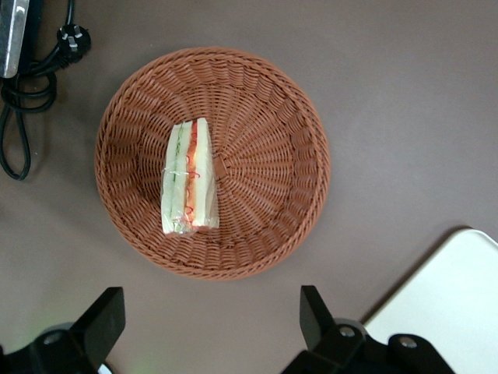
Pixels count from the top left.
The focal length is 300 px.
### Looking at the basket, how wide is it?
Roughly 11.4 inches.

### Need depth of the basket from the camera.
It's about 15.9 inches away.

